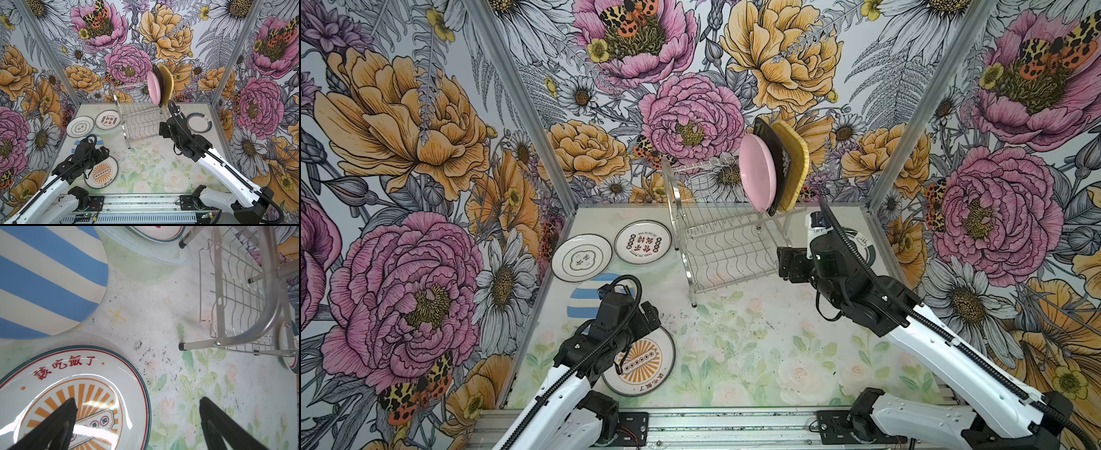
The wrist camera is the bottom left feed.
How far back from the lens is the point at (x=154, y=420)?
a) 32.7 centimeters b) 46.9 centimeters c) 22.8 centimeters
c) 22.8 centimeters
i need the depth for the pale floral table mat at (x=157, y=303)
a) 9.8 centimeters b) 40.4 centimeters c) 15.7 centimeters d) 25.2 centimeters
d) 25.2 centimeters
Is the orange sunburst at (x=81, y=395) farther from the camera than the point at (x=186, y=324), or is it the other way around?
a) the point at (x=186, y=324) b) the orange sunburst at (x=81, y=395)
a) the point at (x=186, y=324)
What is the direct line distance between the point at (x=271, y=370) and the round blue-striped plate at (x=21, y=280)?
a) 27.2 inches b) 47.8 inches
a) 27.2 inches
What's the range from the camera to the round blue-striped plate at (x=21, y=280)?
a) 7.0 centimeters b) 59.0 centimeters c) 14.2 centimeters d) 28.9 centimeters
c) 14.2 centimeters
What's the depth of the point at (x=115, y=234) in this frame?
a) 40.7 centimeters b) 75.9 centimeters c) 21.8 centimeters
c) 21.8 centimeters
